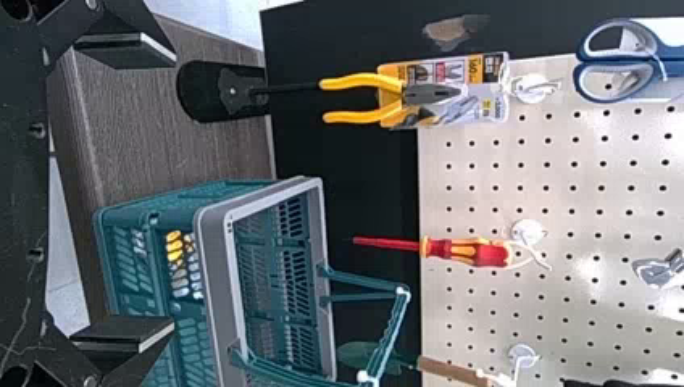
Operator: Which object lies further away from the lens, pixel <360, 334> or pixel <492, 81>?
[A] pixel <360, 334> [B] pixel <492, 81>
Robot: A
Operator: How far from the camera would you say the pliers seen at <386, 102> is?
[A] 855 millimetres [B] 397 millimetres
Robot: B
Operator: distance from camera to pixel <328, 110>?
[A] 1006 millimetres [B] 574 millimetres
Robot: B
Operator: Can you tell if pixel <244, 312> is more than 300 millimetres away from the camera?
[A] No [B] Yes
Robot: B
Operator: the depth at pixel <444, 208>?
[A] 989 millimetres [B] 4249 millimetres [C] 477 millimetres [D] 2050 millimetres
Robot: C
